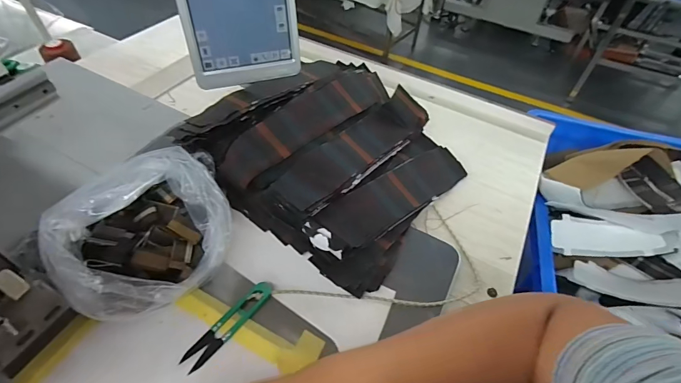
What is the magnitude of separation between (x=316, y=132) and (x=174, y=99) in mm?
295

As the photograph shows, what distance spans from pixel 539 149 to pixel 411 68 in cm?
168.9

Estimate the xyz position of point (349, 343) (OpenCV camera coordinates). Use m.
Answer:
(0.009, 0.152, 0.376)

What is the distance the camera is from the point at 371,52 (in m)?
2.190

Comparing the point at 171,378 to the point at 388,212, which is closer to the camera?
the point at 171,378

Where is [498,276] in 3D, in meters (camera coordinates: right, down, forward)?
(0.190, 0.102, 0.449)

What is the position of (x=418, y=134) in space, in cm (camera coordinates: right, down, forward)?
(11.9, -8.8, 57.0)

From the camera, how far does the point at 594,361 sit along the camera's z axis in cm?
24.4

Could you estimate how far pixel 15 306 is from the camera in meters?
0.326

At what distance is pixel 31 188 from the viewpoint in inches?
22.55

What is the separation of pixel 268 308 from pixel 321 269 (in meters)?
0.068

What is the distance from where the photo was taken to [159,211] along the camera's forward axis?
0.394m

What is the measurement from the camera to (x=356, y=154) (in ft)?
1.567

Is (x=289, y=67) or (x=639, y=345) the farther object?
(x=289, y=67)

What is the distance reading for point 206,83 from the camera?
0.504 m

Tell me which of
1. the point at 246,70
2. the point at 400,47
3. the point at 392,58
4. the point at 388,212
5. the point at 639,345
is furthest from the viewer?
the point at 400,47

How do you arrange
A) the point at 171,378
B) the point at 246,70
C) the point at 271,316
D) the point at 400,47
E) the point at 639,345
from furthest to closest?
1. the point at 400,47
2. the point at 246,70
3. the point at 271,316
4. the point at 171,378
5. the point at 639,345

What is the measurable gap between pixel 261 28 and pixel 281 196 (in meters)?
0.247

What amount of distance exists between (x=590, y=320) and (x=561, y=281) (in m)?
0.256

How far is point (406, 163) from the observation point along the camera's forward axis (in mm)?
512

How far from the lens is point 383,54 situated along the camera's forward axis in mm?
2194

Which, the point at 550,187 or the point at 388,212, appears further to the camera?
the point at 550,187

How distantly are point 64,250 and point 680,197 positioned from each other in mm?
735
